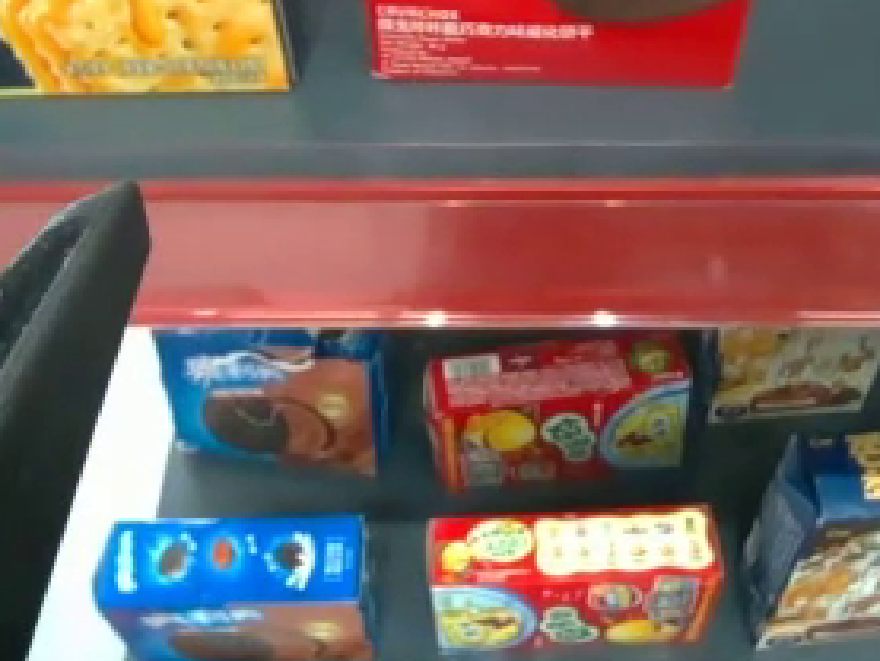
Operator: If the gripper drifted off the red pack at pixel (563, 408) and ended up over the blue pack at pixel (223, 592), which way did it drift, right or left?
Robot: left
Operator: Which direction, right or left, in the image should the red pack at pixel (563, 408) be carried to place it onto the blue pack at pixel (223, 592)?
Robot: left
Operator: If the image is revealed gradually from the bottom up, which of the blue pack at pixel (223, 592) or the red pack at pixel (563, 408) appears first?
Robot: the blue pack
